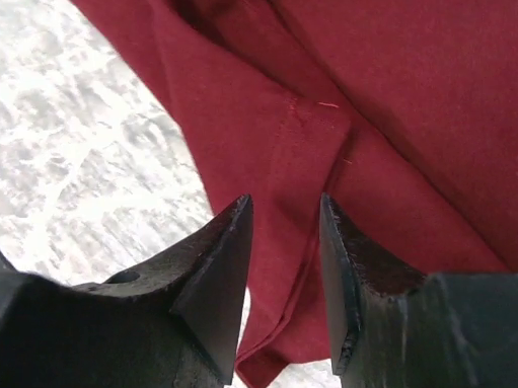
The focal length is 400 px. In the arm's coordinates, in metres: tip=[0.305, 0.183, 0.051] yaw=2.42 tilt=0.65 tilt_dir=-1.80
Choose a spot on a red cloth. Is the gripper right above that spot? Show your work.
Red cloth: at (414, 67)
Where the gripper would land: (303, 185)
Error right in the image ≈ 0.040 m
Error up in the image ≈ 0.050 m
Image right, in the arm's axes = (cos(yaw), sin(yaw)) = (cos(2.42), sin(2.42)) = (-0.751, 0.661)
Image up, in the arm's axes = (-sin(yaw), cos(yaw)) = (-0.661, -0.751)
Move = error right * image right + error up * image up = 0.040 * (-0.751, 0.661) + 0.050 * (-0.661, -0.751) = (-0.063, -0.011) m
Goal = tip + move = (0.305, 0.183) + (-0.063, -0.011) = (0.242, 0.172) m
Length of the move = sqrt((-0.063)^2 + (-0.011)^2) = 0.064 m
Lined up (within 0.02 m)? 0.064 >= 0.02, so no
